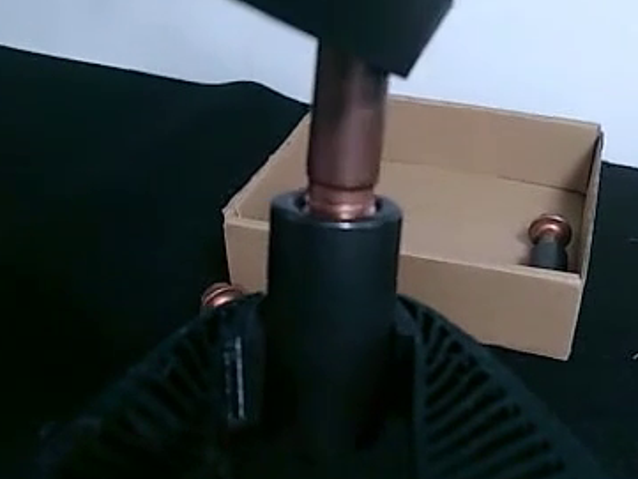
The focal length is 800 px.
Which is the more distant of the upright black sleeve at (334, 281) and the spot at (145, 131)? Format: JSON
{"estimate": "spot at (145, 131)"}
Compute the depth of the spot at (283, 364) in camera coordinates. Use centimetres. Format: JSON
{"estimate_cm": 11.8}
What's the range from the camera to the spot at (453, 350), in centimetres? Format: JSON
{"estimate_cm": 11.4}
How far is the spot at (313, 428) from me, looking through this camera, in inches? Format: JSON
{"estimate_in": 4.6}
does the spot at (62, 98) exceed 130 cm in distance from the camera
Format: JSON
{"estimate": false}
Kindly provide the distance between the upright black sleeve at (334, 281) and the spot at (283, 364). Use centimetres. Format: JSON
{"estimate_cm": 1.5}
